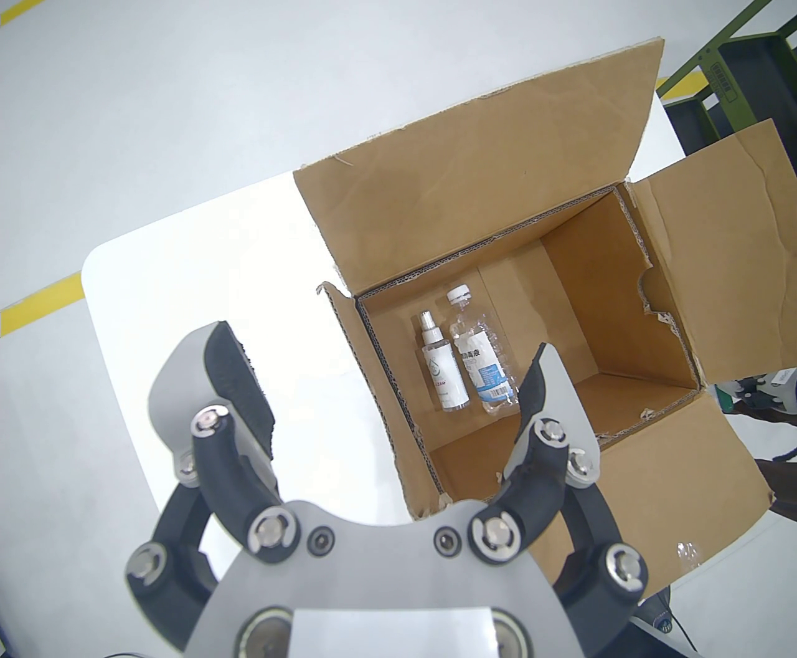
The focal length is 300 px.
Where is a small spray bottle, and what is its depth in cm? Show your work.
Pixel: (444, 367)
Endpoints: (423, 311), (457, 408)
Size in pixels = √((457 - 423)² + (408 - 311)²) = 103 px
True size ≈ 13.9 cm
Depth = focal length × true size / size in pixels = 300 × 13.9 / 103 = 40.5 cm
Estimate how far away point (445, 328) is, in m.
0.439
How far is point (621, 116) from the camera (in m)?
0.231
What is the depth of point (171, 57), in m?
1.061
